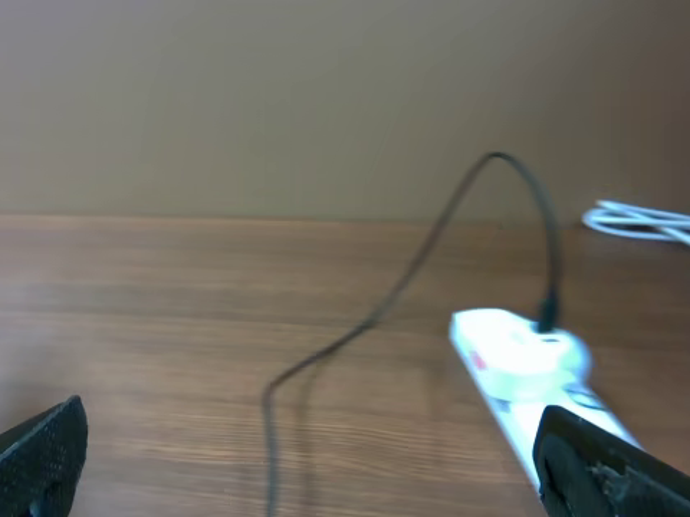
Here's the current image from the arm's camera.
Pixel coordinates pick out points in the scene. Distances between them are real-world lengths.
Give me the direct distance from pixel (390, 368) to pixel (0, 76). Somewhere around 575 mm.
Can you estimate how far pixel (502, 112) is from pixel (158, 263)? The distance is about 436 mm.
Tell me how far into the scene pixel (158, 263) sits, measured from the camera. Maybe 507 mm.
